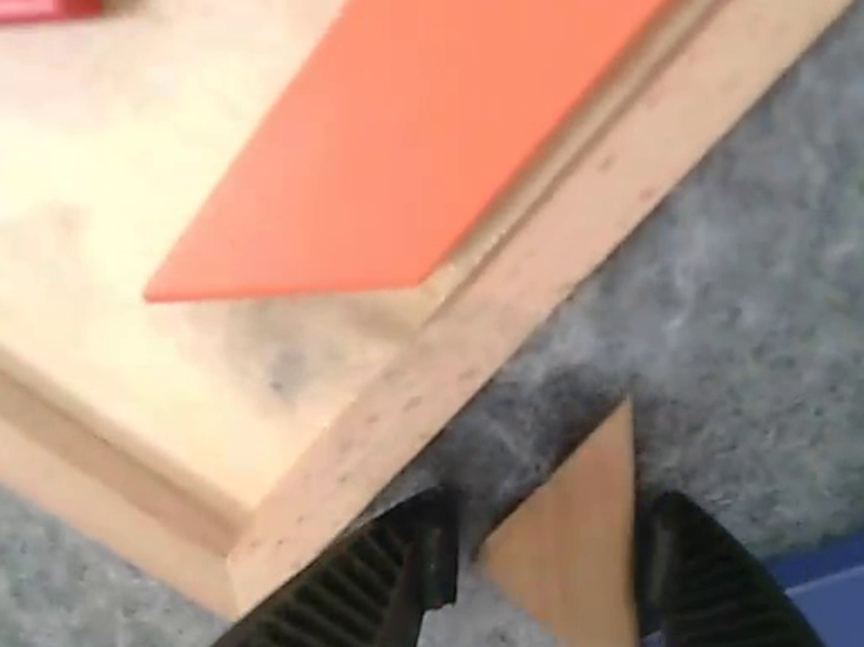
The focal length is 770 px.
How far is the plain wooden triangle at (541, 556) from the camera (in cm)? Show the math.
True size ≈ 2.4 cm
Edges: (479, 558), (633, 555)
Apparent size = √((633 − 479)² + (558 − 555)²) = 154 px
Distance = focal length × true size ÷ apparent size = 770 × 2.4 ÷ 154 = 12.0 cm
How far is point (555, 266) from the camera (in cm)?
9.6
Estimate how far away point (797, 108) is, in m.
0.096
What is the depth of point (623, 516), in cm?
11.2
